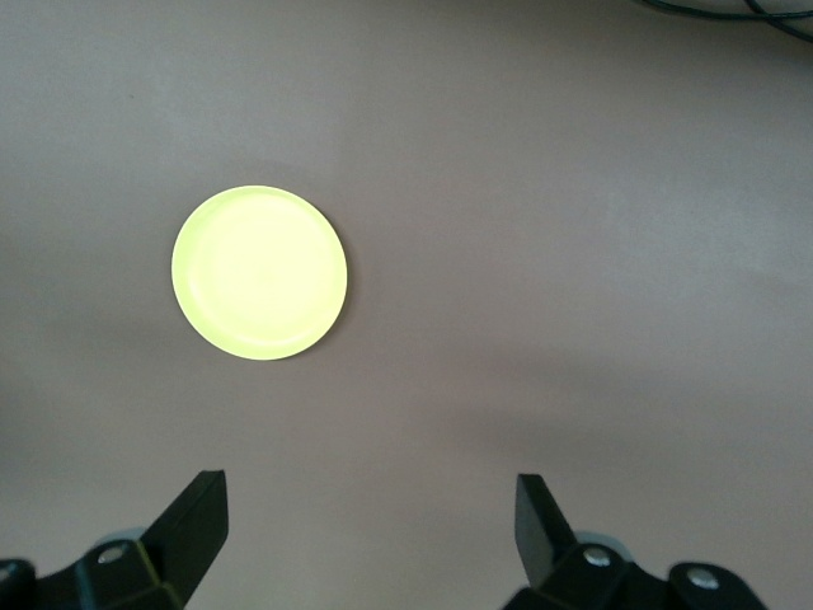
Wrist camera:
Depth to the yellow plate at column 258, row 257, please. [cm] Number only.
52.3
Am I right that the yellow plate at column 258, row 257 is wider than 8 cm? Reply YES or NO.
YES
